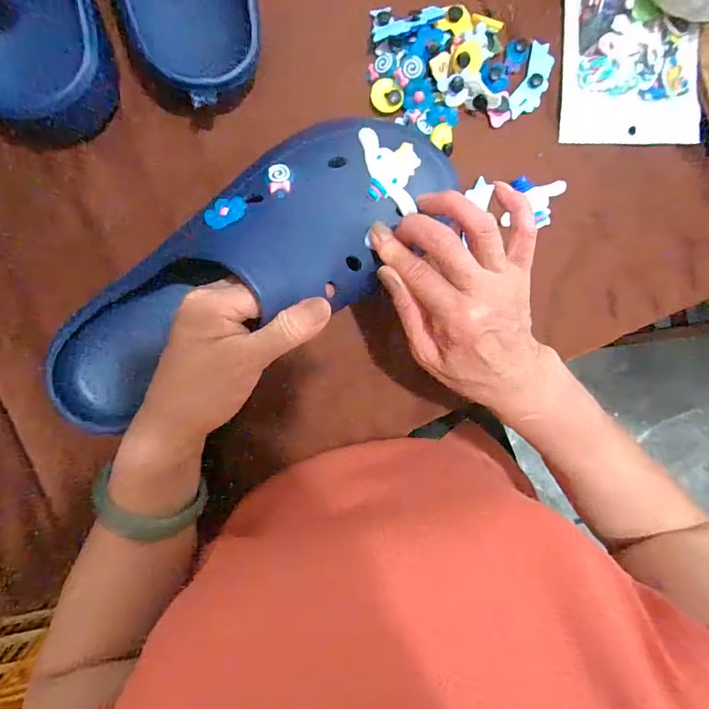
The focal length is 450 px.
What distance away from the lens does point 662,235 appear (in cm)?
36.9

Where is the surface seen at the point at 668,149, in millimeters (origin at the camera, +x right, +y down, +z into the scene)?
(263, -172, 352)

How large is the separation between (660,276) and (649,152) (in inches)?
4.13

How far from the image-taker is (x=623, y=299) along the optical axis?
37.2 cm

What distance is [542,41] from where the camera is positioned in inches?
13.30

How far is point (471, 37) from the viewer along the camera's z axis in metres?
0.317

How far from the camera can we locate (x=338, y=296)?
0.282 metres

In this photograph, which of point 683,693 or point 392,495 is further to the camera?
point 392,495

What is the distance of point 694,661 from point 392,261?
0.235m

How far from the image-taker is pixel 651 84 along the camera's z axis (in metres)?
0.335

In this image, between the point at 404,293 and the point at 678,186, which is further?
the point at 678,186

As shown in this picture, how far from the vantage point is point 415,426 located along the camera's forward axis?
35.9 centimetres

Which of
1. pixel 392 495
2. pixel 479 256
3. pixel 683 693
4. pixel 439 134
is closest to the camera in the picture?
pixel 683 693

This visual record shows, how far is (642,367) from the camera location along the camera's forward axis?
1.100m

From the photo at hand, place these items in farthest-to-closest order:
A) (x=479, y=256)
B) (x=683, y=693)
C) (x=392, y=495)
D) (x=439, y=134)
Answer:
(x=439, y=134)
(x=392, y=495)
(x=479, y=256)
(x=683, y=693)

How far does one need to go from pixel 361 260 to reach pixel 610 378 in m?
1.064

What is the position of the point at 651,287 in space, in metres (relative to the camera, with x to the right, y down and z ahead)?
(0.258, -0.059, 0.372)

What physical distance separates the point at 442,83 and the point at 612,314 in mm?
234

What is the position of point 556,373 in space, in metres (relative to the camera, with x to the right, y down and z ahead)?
(0.135, 0.012, 0.292)

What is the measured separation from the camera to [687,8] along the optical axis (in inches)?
11.99

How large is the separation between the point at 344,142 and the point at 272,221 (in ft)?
0.266

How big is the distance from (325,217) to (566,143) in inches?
8.81
